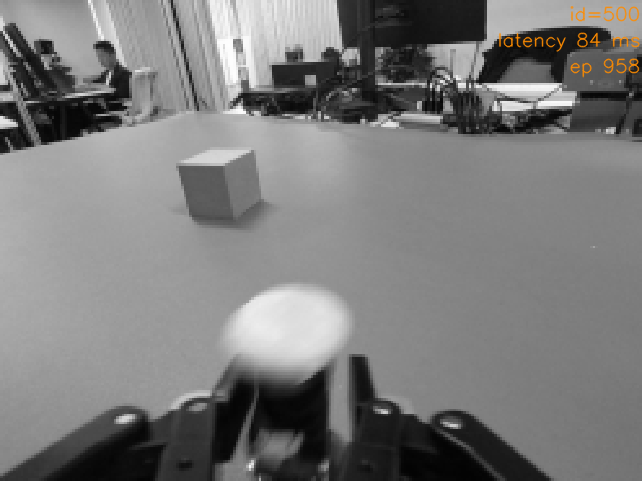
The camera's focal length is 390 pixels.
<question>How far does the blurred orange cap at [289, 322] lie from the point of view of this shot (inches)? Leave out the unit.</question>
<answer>4.9</answer>
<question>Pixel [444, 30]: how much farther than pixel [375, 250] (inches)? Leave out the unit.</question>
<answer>19.9</answer>
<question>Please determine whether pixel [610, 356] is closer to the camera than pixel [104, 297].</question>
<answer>Yep.</answer>
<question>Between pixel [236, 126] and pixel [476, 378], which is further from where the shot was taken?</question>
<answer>pixel [236, 126]</answer>
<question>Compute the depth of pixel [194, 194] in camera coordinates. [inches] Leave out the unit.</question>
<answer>16.0</answer>
